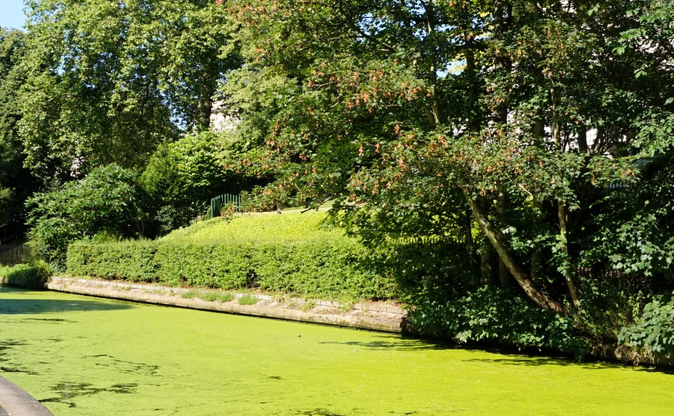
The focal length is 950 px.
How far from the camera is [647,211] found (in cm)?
1295

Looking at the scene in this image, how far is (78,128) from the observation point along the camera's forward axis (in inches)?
1551

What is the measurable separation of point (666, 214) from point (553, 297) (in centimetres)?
221

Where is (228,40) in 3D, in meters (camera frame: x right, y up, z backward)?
(-4.19, 6.43, -36.00)

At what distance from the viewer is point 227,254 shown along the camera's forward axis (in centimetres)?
2423

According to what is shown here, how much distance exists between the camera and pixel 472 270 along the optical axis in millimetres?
15583

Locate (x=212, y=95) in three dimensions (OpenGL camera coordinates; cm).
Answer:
(-522, 472, -3919)

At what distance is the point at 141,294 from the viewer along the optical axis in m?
28.1

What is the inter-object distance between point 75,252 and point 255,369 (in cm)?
2400

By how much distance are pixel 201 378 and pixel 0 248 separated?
3970 centimetres

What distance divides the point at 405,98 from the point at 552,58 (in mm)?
2032

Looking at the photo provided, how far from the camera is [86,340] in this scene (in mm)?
15435

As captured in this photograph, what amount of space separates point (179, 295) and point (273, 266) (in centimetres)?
455

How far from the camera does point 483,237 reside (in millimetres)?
15353

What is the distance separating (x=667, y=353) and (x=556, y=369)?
140 centimetres

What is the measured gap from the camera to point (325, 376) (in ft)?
37.4

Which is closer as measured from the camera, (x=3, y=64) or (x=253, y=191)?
(x=253, y=191)

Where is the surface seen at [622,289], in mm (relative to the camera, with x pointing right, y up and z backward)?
(3884, -1115, -13379)

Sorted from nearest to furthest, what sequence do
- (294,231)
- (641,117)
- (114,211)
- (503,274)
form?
(641,117) → (503,274) → (294,231) → (114,211)

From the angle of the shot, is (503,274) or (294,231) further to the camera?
(294,231)

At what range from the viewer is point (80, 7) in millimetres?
37833

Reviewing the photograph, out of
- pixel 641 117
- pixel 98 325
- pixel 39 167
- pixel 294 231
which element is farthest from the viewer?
pixel 39 167

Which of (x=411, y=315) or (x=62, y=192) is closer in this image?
(x=411, y=315)
